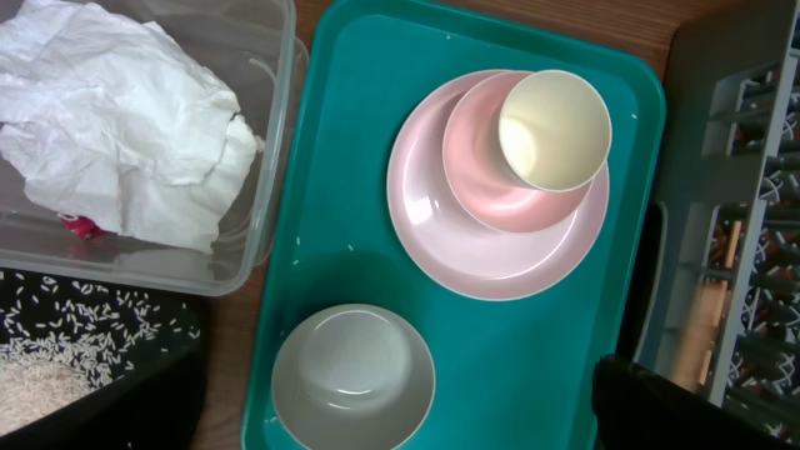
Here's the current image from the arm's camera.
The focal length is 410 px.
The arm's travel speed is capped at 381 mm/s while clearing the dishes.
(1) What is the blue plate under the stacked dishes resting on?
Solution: The plate is pink, and it rests on a teal tray.
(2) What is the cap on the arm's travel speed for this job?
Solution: The arm's travel speed is capped at 381 mm/s.
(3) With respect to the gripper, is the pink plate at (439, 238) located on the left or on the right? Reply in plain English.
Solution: Right, judging by the image.
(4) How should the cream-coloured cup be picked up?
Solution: Grip it gently by the rim and lift slowly so the dish beneath it doesn't shift.
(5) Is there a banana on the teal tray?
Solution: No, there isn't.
